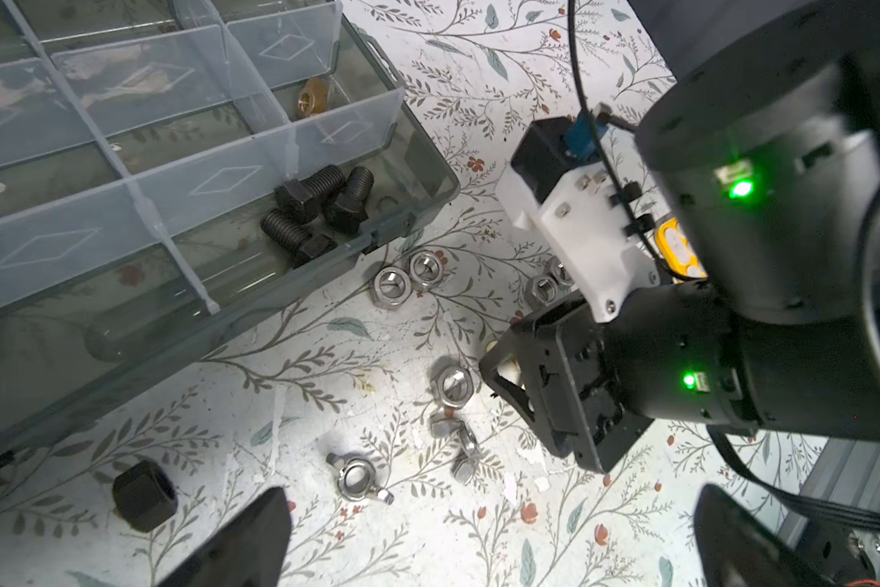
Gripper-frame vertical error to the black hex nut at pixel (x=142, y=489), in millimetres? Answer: You'd move 64 millimetres down.
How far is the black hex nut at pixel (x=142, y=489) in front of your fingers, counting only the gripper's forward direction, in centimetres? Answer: Close to 6 centimetres.
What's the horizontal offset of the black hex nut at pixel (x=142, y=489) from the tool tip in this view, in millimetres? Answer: That's 145 millimetres left.
